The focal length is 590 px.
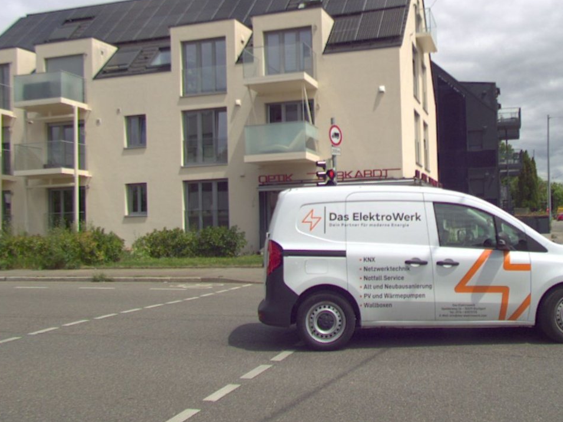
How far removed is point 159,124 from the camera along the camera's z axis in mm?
24538

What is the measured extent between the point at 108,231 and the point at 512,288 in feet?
70.1

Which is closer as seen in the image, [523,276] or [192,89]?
[523,276]

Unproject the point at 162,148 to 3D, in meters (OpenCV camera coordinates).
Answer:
(-4.72, -2.48, 24.45)

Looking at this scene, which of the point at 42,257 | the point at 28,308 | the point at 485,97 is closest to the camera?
the point at 28,308

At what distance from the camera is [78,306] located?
1144 centimetres

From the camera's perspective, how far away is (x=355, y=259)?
20.7 feet

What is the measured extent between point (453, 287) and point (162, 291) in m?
8.94

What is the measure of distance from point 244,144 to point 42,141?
10.3 m

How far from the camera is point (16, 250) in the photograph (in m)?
21.3

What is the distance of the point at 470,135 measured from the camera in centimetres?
3698

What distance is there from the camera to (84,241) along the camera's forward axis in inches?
799

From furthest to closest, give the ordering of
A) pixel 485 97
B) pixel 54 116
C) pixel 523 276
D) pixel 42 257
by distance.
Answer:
pixel 485 97
pixel 54 116
pixel 42 257
pixel 523 276

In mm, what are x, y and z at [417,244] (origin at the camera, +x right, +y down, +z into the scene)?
(1490, 360, 6302)

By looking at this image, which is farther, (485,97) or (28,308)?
(485,97)

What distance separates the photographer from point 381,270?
6283 millimetres

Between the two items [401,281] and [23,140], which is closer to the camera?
[401,281]

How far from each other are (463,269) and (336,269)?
4.51ft

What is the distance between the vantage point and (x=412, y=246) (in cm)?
629

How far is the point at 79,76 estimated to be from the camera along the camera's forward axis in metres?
26.2

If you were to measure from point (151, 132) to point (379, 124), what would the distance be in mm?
9505

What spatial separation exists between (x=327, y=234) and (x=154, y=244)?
1708 centimetres

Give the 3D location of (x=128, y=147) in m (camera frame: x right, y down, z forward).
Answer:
(-6.25, -2.56, 25.21)
